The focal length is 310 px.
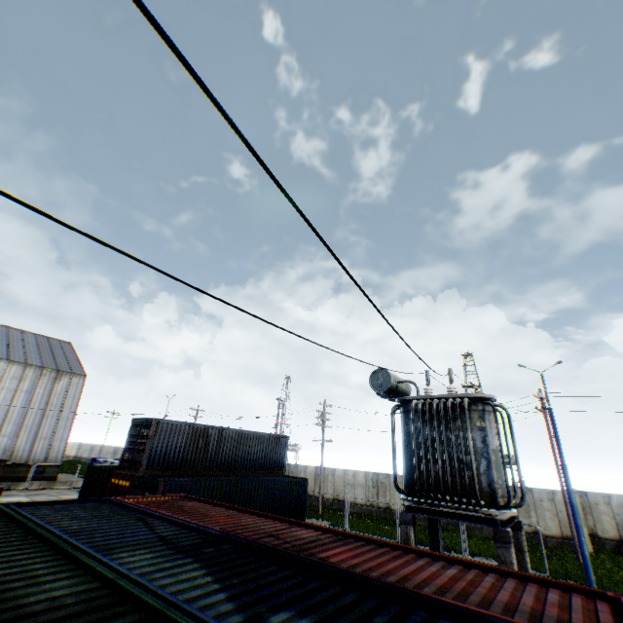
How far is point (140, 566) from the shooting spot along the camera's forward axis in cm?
488

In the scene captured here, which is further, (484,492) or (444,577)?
(484,492)

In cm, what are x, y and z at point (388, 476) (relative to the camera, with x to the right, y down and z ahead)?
(721, 1538, 2903)

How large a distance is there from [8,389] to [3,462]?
15615 mm

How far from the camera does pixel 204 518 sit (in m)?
8.50

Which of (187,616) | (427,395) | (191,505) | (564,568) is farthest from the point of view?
(564,568)

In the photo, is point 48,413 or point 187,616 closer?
point 187,616

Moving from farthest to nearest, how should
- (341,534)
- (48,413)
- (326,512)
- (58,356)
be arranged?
1. (58,356)
2. (48,413)
3. (326,512)
4. (341,534)

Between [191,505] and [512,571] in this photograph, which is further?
[191,505]

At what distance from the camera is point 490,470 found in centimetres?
796

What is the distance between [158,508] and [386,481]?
81.8 feet

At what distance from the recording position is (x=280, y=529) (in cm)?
792

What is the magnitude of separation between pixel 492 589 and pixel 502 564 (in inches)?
82.9

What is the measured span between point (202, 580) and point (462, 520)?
5938 millimetres

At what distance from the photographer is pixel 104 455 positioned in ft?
205

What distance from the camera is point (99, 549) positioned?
17.9ft

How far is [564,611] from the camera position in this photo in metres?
4.41

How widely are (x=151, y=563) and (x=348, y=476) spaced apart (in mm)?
29829

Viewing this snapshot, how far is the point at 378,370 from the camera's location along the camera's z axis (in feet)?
34.4

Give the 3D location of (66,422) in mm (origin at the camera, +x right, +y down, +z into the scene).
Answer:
(-26673, 12143, 33938)

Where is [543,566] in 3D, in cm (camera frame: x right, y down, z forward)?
(1250, 1370, 1677)

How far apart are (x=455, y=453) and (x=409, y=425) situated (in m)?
1.64

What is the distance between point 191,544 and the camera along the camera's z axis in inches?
242
